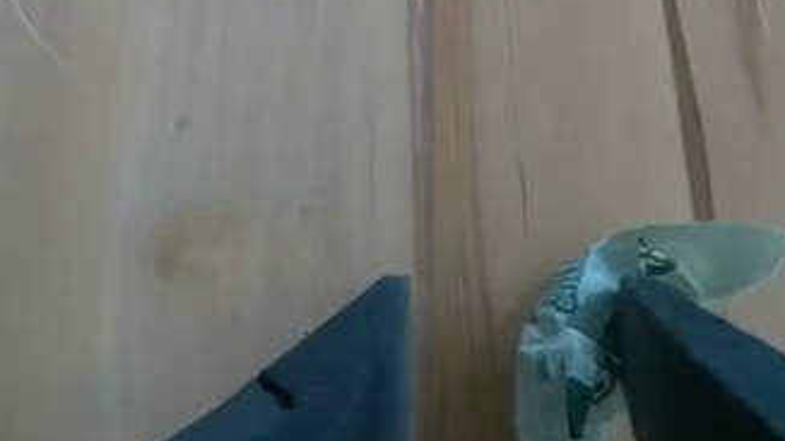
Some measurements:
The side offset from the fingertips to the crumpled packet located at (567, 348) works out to three millimetres to the right.
